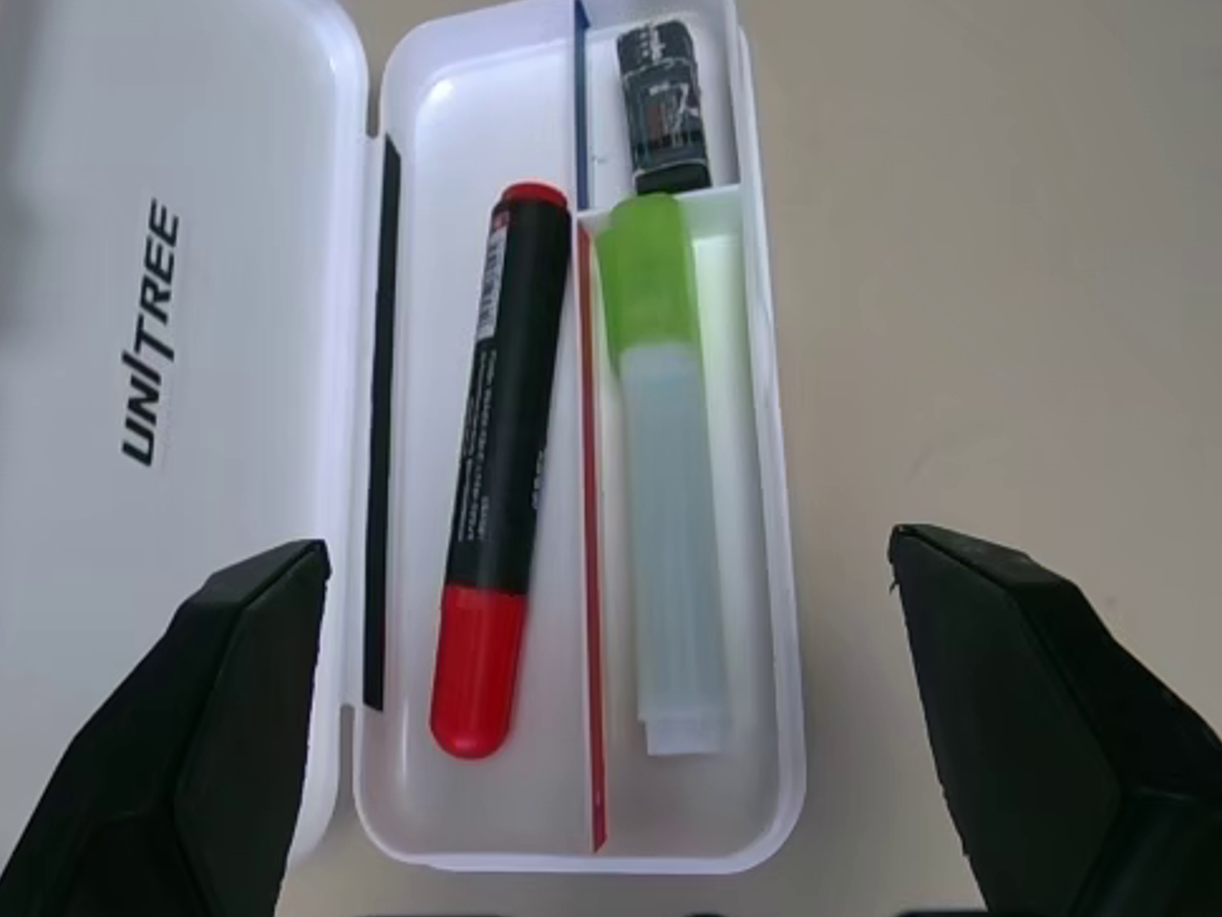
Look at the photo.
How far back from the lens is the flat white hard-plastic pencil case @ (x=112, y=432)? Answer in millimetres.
The flat white hard-plastic pencil case @ (x=112, y=432) lies at roughly 179 mm from the camera.
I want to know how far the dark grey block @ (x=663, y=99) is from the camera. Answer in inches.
In this image, the depth of the dark grey block @ (x=663, y=99) is roughly 8.9 in.
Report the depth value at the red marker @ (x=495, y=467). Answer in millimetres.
The red marker @ (x=495, y=467) appears at a camera distance of 207 mm.
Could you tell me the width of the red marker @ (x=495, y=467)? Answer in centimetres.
Side to side, the width of the red marker @ (x=495, y=467) is about 1.7 cm.
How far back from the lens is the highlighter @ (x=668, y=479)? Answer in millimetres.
The highlighter @ (x=668, y=479) lies at roughly 202 mm from the camera.
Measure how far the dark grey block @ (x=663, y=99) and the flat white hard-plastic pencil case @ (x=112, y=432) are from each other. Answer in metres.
Measured in 3D, the distance from the dark grey block @ (x=663, y=99) to the flat white hard-plastic pencil case @ (x=112, y=432) is 0.141 m.
